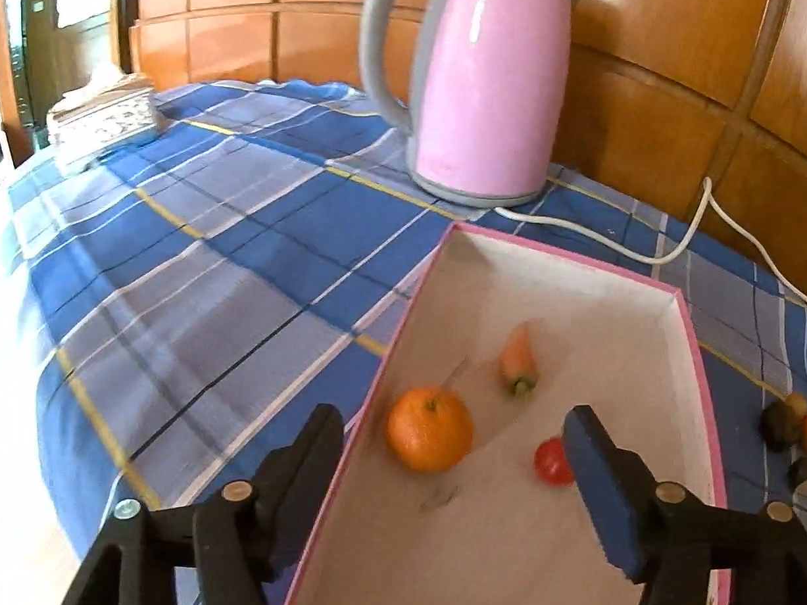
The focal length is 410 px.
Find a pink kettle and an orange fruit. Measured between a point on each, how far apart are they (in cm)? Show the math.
Pink kettle: pixel (489, 71), depth ≈ 28.3 cm
Orange fruit: pixel (427, 427), depth ≈ 16.3 cm
Offset in the image plane ≈ 23.8 cm
Depth offset = 28.3 − 16.3 = 12.0 cm
Distance = √(offset in the image plane² + depth offset²) = √(23.8² + 12.0²) = 26.7 cm
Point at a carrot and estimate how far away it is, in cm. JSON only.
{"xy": [519, 371], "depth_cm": 20.8}
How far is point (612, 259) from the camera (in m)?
0.336
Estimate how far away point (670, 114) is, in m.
0.381
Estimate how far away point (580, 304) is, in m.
0.279
